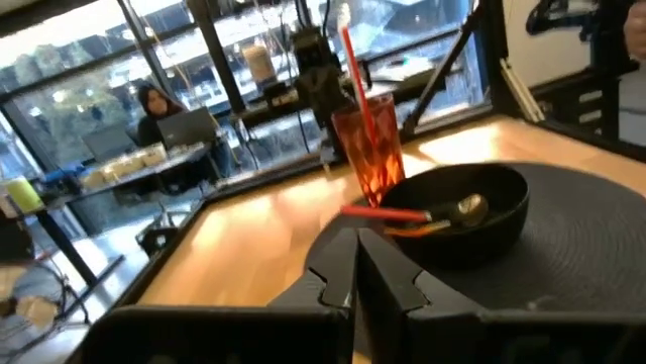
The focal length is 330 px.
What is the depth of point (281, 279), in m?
0.426
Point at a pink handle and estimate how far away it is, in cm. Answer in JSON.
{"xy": [391, 213], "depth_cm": 36.6}
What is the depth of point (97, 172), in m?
2.210
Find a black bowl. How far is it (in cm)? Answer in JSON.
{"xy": [458, 248], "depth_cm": 31.7}
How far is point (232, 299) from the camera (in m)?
0.421
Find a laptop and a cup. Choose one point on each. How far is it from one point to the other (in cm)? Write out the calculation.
Laptop: pixel (187, 127), depth ≈ 228.6 cm
Cup: pixel (375, 160), depth ≈ 46.0 cm
Gap in the image plane ≈ 110.8 cm
Depth gap = 228.6 − 46.0 = 182.6 cm
Total distance = √(gap in the image plane² + depth gap²) = √(110.8² + 182.6²) = 213.6 cm
